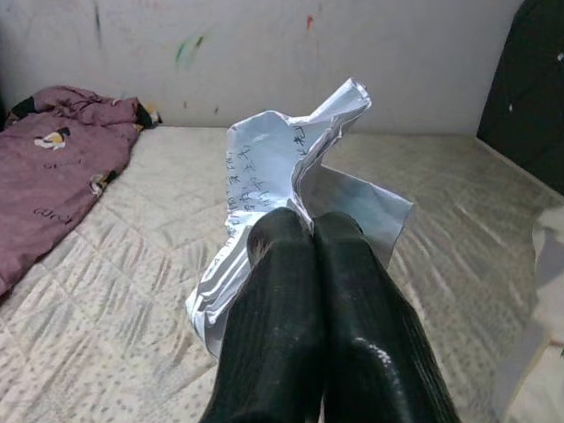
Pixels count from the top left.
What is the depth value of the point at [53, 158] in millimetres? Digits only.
1017
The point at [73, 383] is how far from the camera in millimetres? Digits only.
504
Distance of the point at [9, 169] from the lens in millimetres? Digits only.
954
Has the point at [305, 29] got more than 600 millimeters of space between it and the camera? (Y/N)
Y
